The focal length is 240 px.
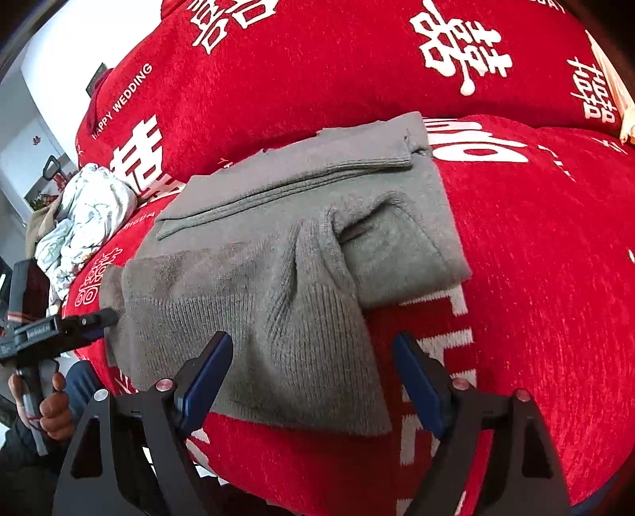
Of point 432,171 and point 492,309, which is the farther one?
point 432,171

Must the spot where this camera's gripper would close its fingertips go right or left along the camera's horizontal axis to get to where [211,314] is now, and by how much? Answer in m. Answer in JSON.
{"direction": "left", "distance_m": 0.065}

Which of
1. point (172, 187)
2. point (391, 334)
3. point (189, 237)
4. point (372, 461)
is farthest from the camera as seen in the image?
point (172, 187)

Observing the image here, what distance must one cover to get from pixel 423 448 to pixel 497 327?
0.233 feet

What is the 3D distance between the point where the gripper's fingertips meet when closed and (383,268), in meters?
0.055

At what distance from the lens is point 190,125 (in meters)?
0.441

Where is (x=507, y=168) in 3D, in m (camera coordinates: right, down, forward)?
(0.196, -0.102, 0.169)

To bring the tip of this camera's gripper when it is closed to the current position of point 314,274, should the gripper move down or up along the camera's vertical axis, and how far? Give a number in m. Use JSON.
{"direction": "up", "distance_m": 0.034}

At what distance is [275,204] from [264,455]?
0.215 metres

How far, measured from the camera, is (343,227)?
141 mm

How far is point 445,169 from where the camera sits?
0.193 m

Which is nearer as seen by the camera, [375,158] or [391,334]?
[391,334]

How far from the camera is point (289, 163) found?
27.0cm

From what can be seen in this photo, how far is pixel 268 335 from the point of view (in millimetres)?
123

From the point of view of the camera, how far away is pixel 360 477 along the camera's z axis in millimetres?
86

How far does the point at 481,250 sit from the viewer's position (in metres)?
0.127

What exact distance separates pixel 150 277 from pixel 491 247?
0.806 feet

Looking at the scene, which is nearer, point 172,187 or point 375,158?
point 375,158

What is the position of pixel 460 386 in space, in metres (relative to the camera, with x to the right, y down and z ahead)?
(0.052, 0.041, 0.067)

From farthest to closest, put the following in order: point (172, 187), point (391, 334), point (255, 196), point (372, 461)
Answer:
point (172, 187)
point (255, 196)
point (391, 334)
point (372, 461)

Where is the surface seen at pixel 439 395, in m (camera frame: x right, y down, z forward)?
(0.043, 0.041, 0.065)

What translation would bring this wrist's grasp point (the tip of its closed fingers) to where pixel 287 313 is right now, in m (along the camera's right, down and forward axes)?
(-0.013, -0.014, -0.004)

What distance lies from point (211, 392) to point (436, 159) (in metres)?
0.269

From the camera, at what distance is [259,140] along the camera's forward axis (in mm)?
447

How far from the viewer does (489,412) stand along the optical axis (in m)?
0.054

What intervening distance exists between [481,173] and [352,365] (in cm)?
20.5

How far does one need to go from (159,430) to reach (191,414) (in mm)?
16
